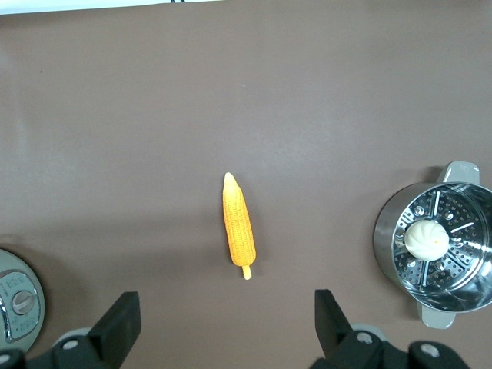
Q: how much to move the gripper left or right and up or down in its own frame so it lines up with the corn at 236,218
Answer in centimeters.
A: Left 0.7 centimeters, down 4.6 centimeters
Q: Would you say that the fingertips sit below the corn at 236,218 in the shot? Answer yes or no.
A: Yes
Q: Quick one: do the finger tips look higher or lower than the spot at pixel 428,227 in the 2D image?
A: Lower
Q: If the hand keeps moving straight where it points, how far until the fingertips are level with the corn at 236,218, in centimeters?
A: 38.6 centimeters
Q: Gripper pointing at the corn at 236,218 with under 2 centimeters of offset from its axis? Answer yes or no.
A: No
